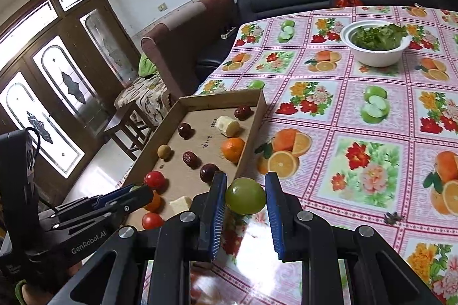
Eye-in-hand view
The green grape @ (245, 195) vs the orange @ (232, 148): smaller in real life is the green grape.
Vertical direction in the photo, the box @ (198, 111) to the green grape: down.
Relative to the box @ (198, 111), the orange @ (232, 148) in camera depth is closer.
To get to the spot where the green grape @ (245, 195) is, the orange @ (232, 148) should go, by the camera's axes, 18 mm to the right, 5 mm down and 180 mm back.
